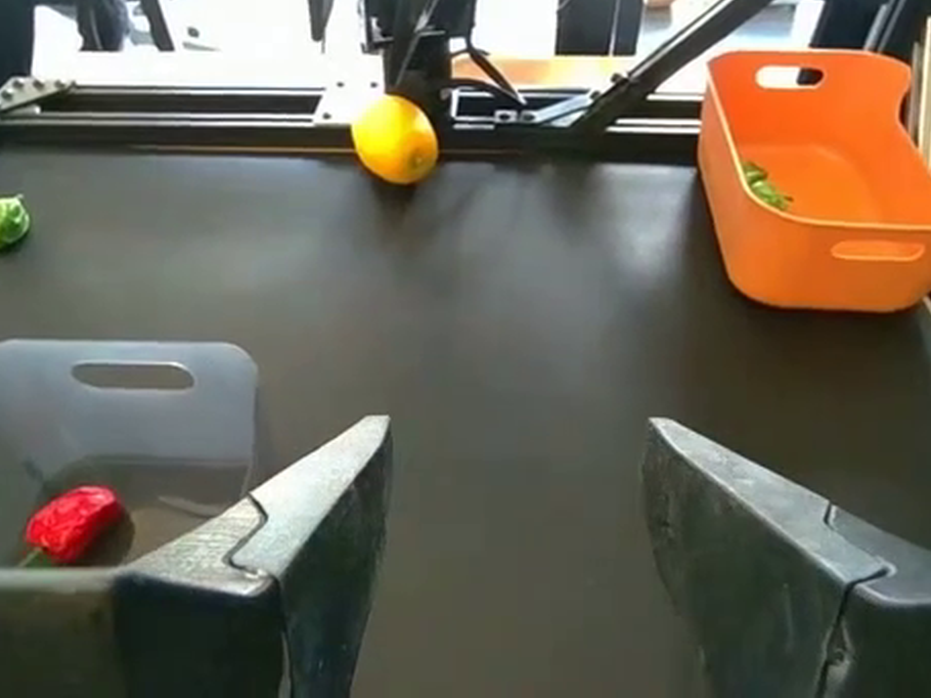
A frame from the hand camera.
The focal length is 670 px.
Operator: Calling sorted(objects, key=lambda o: o.y) on pixel coordinates with y pointing down, which is first, the green pepper located at x=5, y=226 or the small red pepper located at x=76, y=516?
Robot: the green pepper
Operator: Suppose the lemon is pushed on its right side, camera view. Does it slide toward the green pepper located at x=5, y=226?
Robot: yes
Operator: If this photo were printed on thin paper and held up to a light, would the lemon look to the left or right of the green pepper located at x=5, y=226 when seen from the back?
Robot: left
Operator: If the camera were focused on the small red pepper located at x=76, y=516, would switching to the lemon mean focusing nearer?
Robot: no
